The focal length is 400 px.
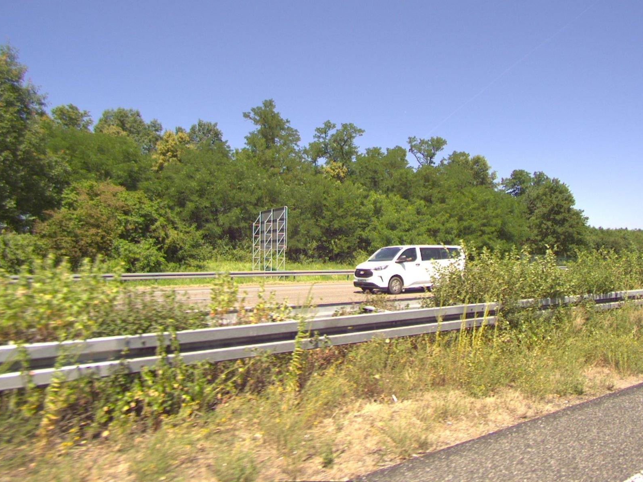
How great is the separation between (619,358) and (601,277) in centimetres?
237

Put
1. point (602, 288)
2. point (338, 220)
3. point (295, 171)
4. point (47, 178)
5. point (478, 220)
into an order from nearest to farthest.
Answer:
point (602, 288) < point (47, 178) < point (338, 220) < point (478, 220) < point (295, 171)

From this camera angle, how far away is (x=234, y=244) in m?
35.7

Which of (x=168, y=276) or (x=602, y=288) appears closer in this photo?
(x=602, y=288)

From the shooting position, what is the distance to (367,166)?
59752mm

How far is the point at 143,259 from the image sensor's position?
2269cm

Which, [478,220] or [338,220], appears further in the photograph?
[478,220]

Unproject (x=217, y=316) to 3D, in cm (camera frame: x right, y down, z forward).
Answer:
(-111, 78, 421)

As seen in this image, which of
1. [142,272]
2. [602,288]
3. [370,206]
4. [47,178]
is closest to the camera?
[602,288]

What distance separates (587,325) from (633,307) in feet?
5.15

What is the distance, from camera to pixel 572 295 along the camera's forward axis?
639 centimetres

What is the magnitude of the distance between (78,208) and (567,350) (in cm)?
2387

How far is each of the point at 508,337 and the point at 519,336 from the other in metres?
0.29

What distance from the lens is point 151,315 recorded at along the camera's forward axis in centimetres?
348

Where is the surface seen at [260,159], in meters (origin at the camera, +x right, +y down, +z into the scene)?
(-8.03, -10.31, 52.14)

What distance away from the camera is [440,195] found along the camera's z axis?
159 ft

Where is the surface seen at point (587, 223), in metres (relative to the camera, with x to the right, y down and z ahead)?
(40.21, -2.58, 60.13)

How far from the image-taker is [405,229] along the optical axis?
3978cm

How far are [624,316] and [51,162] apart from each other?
1061 inches

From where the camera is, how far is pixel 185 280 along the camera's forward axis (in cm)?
2284

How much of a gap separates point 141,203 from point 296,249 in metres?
17.0

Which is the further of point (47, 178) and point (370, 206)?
point (370, 206)

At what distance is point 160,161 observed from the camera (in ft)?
130
